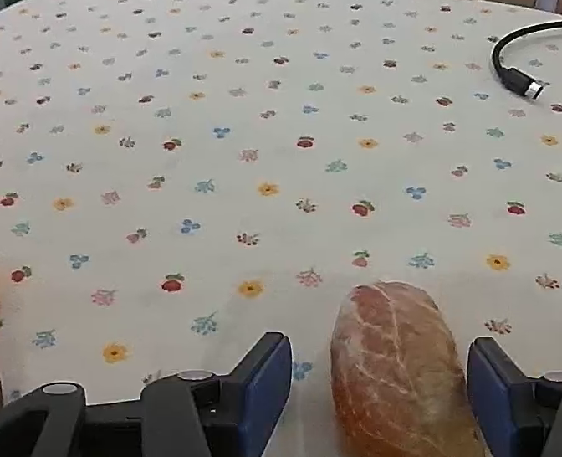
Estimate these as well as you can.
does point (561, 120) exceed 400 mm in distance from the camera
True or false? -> false
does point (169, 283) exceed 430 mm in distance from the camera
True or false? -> false
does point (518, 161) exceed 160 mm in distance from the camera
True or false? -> true
